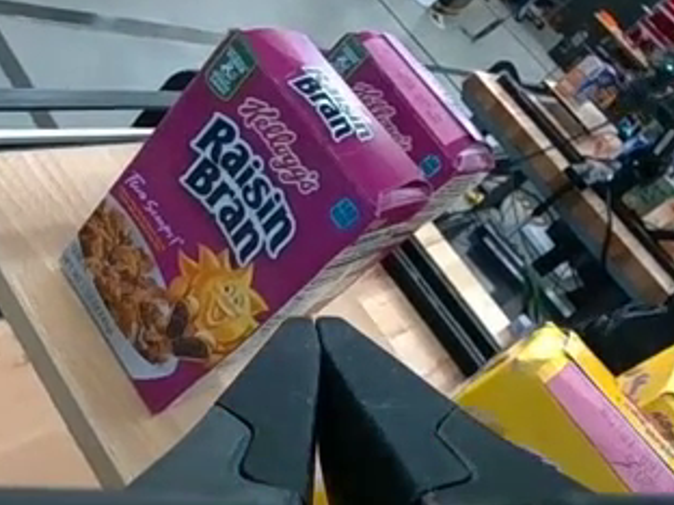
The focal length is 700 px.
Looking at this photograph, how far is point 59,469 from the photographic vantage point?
1.236ft

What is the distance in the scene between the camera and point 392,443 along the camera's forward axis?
2.70 inches

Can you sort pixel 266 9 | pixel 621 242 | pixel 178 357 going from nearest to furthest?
pixel 178 357, pixel 621 242, pixel 266 9

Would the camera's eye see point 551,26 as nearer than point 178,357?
No

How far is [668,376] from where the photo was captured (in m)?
0.264

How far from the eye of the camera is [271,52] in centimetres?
20.7

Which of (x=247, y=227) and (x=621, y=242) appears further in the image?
(x=621, y=242)

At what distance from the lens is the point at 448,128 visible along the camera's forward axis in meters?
0.275

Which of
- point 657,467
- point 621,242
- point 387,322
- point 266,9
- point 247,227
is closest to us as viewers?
point 657,467

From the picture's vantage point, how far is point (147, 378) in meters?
0.252

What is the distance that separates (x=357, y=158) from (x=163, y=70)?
8.535 ft

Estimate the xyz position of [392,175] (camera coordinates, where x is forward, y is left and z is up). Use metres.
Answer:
(0.206, -0.015, 0.022)

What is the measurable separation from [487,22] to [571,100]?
12.817ft

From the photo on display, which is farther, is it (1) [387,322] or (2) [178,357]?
(1) [387,322]

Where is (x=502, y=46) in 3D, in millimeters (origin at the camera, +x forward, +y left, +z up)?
(5742, -1309, 1660)

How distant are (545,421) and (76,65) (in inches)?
92.03

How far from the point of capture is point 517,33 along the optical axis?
18.427 feet

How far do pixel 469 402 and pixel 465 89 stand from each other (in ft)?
5.687

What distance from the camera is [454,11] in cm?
590.2

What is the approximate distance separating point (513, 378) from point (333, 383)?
0.404ft

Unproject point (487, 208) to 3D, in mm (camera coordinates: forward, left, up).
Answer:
(2999, -614, 187)

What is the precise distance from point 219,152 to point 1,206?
10.7 centimetres

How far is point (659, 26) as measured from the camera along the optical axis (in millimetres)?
4972
